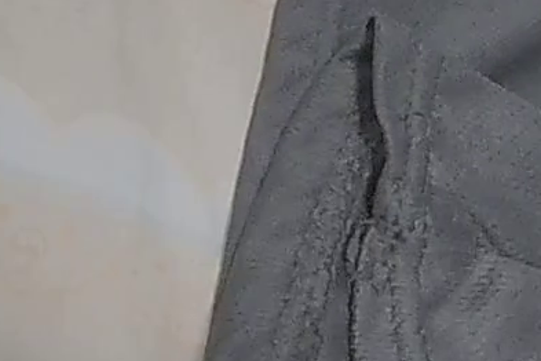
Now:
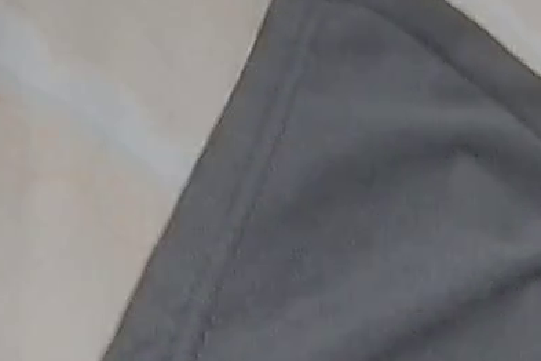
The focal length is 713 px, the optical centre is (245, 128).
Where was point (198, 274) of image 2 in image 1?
[320, 21]
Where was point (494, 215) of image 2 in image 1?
out of view
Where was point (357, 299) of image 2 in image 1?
[456, 35]
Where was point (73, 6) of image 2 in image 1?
out of view
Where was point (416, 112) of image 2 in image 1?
out of view
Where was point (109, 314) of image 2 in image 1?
[253, 60]
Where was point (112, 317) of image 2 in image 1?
[256, 62]
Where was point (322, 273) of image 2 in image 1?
[423, 14]
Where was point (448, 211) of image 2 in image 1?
out of view
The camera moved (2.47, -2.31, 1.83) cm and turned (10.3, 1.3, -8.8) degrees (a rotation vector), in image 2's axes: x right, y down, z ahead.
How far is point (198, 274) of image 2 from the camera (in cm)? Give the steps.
Match in image 1: (320, 21)
Lens distortion: small
Corrected for the turn = (320, 21) rotated by (-10.3, -1.3, 8.8) degrees = (309, 161)
Disparity in y = 161 − 274 = -113 px
Pixels from centre = 161 − 128 = 33 px
Depth = (focal length × move down − pixels from centre × move ahead) / disparity = (713 × (-2.31) − 33 × 1.83) / (-113) = (-1647.03 − 60.39) / (-113) = -1707.42 / (-113) = 15.1 cm
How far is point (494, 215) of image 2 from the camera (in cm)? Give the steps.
Match in image 1: out of view, so can't triangulate
Depth by eye ≈ 20.0 cm
